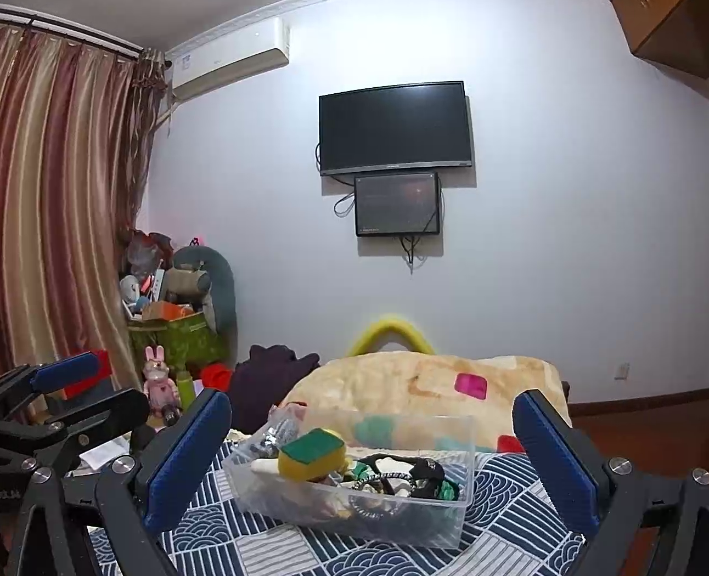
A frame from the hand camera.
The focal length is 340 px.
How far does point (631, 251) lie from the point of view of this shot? 126.8 cm
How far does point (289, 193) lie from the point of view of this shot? 171.6 cm
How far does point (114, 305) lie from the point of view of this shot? 152.8 cm
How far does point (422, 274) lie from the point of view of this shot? 159.0 cm
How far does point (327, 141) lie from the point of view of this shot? 155.3 cm
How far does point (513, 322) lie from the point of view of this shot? 150.1 cm
